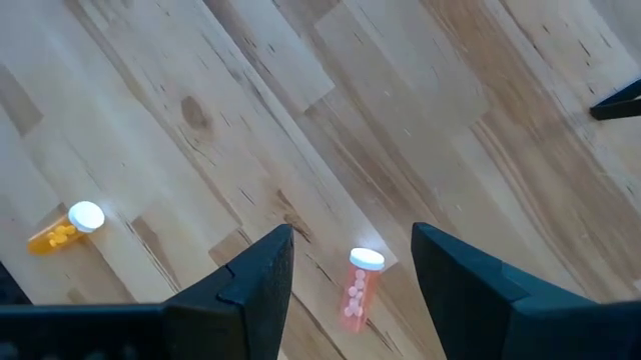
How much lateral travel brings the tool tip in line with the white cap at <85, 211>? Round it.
left 9 inches
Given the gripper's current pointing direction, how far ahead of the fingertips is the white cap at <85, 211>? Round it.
roughly 6 inches
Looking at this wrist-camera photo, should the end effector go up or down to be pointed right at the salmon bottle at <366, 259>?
down
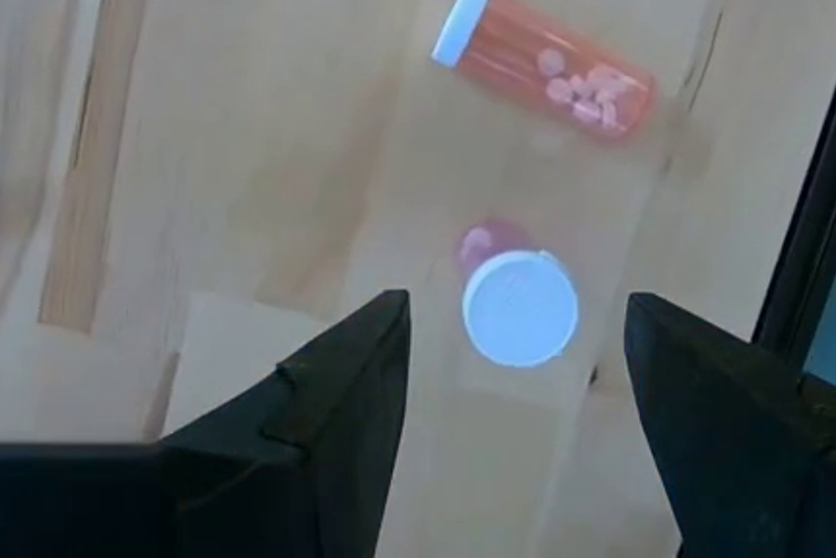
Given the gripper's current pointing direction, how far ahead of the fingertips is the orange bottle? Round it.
roughly 4 inches
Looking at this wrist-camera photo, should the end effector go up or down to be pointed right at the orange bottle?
up
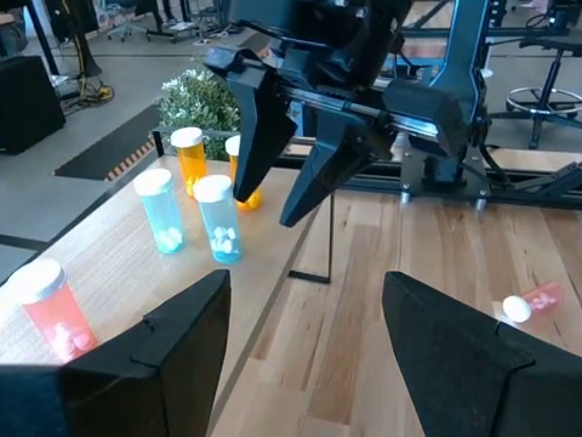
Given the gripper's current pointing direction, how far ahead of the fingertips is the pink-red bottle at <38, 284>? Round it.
roughly 3 inches
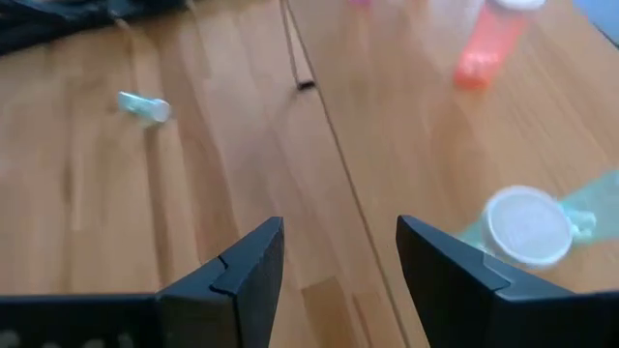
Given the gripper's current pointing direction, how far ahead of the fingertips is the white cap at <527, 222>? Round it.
roughly 1 inch
